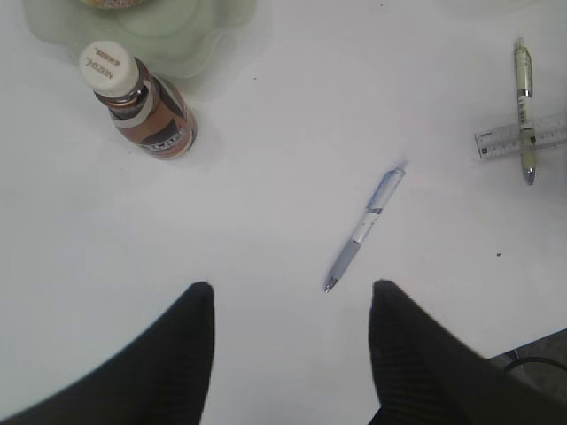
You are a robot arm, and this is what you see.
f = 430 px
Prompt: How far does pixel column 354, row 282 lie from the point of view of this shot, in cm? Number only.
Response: 41.9

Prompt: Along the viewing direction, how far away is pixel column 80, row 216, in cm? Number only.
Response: 41.8

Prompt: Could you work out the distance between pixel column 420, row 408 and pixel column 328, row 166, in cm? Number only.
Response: 35.4

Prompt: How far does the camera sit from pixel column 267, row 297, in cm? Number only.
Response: 41.5

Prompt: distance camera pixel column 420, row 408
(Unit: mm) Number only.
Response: 82

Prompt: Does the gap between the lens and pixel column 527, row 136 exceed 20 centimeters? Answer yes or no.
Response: Yes

